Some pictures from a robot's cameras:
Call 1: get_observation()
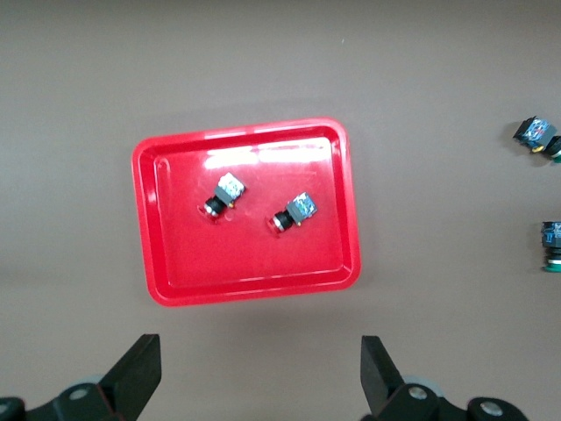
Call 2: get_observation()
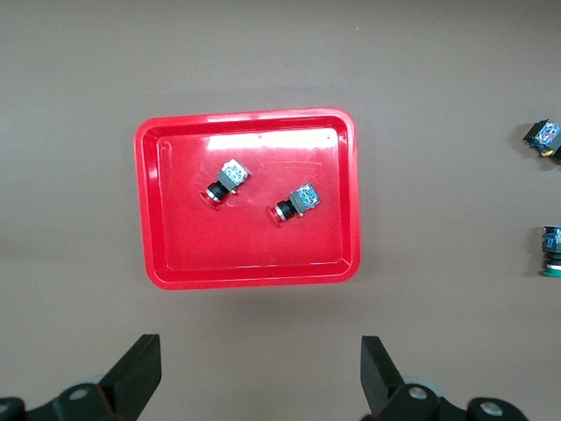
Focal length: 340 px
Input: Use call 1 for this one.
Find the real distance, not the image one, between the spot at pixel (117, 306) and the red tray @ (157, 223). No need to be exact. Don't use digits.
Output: sixteen centimetres
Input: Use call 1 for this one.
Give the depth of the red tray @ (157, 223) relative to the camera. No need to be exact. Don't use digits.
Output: fifty-four centimetres
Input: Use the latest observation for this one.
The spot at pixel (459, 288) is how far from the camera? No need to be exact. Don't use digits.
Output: fifty-five centimetres
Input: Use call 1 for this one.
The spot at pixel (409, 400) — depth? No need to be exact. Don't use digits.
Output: ten centimetres
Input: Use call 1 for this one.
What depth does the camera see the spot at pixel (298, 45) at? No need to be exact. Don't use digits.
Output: fifty-three centimetres
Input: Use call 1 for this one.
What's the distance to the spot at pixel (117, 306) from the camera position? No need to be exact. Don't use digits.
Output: fifty-six centimetres
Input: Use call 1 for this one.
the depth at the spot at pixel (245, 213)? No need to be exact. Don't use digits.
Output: fifty-five centimetres
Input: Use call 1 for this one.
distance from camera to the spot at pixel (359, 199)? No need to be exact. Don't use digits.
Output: fifty-four centimetres
